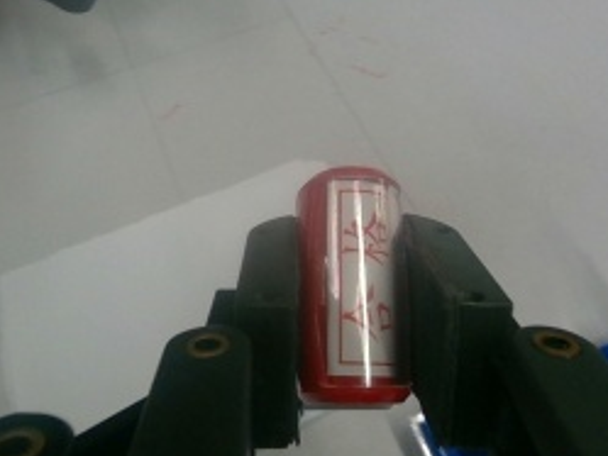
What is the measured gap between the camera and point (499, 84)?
26.4 centimetres

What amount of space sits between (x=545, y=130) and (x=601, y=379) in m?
0.210

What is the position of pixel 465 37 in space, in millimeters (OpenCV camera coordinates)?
(86, -101, 282)

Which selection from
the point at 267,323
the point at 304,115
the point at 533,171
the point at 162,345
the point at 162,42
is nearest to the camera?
the point at 267,323

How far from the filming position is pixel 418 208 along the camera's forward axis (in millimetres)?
230

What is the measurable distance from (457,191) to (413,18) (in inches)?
4.52

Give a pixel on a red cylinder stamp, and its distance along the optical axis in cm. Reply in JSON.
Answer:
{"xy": [350, 286], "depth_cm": 9.2}

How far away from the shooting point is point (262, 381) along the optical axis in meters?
0.077

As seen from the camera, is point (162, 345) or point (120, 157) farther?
point (120, 157)

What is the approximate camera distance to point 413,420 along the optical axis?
186 mm

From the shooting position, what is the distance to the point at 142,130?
10.16 inches

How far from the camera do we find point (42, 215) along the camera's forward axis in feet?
0.771

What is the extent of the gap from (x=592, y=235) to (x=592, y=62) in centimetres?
10.5

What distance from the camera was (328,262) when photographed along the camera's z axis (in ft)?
0.308

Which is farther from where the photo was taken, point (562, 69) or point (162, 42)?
point (162, 42)

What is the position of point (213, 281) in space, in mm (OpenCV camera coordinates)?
(-37, 22, 214)

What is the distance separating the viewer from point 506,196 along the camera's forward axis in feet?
0.758

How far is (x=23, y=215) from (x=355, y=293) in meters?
0.198
